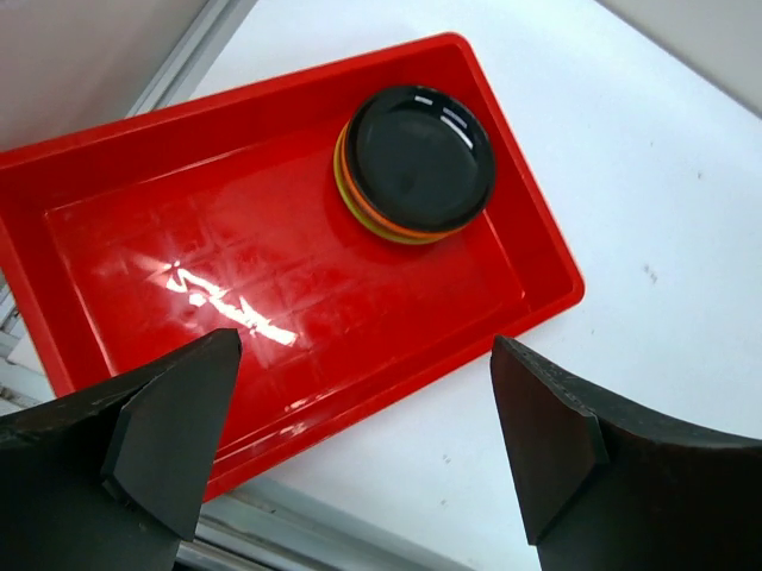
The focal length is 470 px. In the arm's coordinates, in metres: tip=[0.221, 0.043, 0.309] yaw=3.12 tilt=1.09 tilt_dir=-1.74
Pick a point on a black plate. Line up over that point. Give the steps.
Black plate: at (414, 164)
Where the gripper would land: (288, 366)
Error right in the picture ≈ 0.104 m
Error up in the picture ≈ 0.187 m
Picture right, in the arm's axes = (cos(yaw), sin(yaw)) = (cos(3.12), sin(3.12)) = (-1.000, 0.022)
Picture up, in the arm's axes = (-sin(yaw), cos(yaw)) = (-0.022, -1.000)
Move = error right × picture right + error up × picture up = 0.104 × (-1.000, 0.022) + 0.187 × (-0.022, -1.000) = (-0.108, -0.185) m
Goal = tip + move = (0.221, 0.043) + (-0.108, -0.185) = (0.113, -0.142) m
Length of the move = √((-0.108)² + (-0.185)²) = 0.214 m
Lined up to begin with (within 0.02 m)? 0.214 ≥ 0.02, so no
